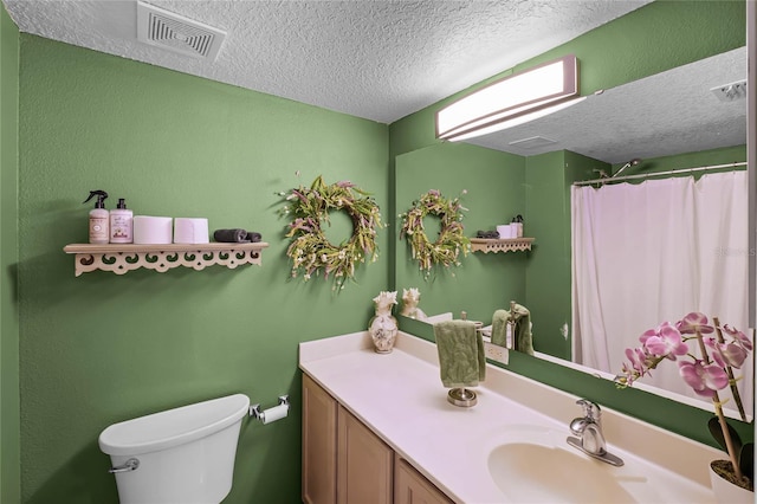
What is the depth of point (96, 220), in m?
1.170
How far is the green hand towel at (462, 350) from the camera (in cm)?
132.9
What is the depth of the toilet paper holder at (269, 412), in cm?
154.7
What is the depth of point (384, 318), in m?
1.913
